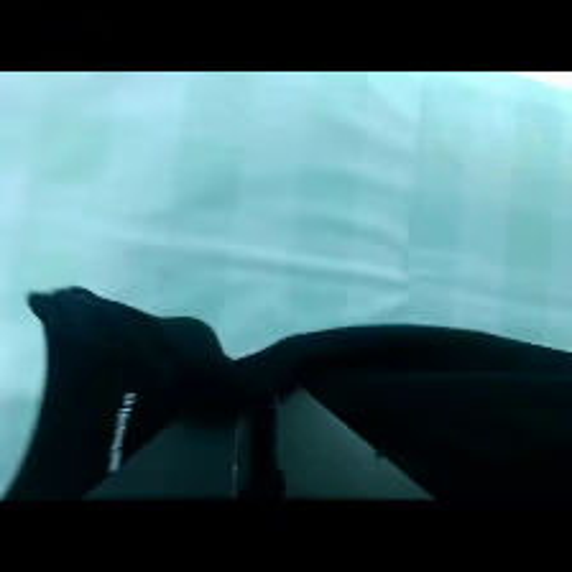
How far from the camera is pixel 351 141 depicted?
1.300 ft

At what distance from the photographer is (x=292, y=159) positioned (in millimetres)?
384

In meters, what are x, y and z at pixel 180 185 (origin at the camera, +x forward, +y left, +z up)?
(0.362, 0.051, 0.065)

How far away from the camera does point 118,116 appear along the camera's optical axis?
0.355m

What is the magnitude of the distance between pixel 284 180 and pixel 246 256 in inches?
2.16

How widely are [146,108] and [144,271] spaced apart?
0.097 metres

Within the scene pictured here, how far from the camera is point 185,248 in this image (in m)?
0.359

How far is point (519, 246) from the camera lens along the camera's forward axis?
1.404 ft

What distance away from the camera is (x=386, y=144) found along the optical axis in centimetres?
40.4

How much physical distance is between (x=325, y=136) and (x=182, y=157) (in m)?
0.094

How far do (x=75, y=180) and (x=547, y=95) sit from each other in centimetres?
33.5

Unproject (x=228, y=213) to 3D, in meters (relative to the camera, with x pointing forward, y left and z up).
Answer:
(0.369, 0.023, 0.050)

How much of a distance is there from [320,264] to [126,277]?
0.390ft

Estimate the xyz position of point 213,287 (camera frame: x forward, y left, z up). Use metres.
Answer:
(0.362, 0.031, 0.005)

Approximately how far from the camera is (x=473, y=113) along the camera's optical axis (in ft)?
1.391

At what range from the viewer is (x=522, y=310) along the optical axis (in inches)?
16.75

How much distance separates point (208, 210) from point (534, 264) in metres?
0.235

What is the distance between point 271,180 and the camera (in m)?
0.379
